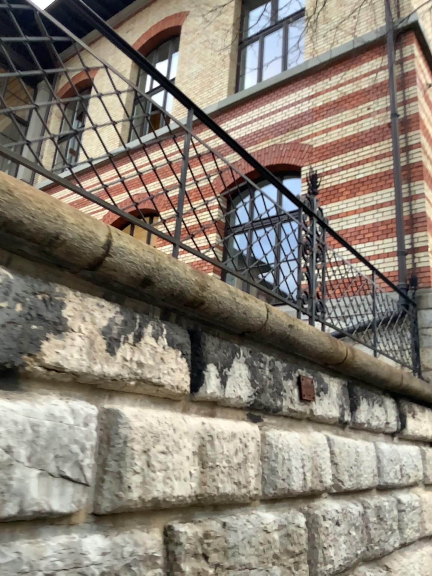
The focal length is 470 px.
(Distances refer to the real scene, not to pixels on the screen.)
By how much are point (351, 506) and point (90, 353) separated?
2.38 m

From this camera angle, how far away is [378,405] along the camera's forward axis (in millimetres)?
4062

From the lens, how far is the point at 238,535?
2174 mm

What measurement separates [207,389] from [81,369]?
2.50 feet

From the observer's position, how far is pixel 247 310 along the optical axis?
245 centimetres

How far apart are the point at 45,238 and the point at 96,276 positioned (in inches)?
12.0

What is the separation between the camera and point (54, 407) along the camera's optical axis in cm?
158

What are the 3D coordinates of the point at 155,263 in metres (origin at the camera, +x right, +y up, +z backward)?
(-0.25, 0.08, -1.95)

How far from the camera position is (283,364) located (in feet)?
9.57

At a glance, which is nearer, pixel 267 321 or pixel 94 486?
pixel 94 486

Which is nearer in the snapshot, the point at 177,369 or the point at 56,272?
the point at 56,272

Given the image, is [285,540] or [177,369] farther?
[285,540]

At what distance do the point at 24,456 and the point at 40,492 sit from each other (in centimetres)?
13

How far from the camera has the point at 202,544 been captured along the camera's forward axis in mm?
1965

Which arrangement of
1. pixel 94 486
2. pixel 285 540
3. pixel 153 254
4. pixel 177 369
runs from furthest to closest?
pixel 285 540
pixel 177 369
pixel 153 254
pixel 94 486

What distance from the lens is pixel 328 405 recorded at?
3.34m

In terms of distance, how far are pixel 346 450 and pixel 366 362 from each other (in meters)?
0.72

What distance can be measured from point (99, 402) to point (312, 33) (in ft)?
11.1

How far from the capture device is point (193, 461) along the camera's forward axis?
203cm

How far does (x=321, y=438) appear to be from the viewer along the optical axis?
10.0 feet

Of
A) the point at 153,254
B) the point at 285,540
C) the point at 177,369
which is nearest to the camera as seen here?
the point at 153,254

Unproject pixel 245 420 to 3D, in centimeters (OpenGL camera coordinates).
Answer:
(16, -73, -248)

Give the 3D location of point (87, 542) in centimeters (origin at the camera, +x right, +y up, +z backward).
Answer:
(-42, -86, -157)
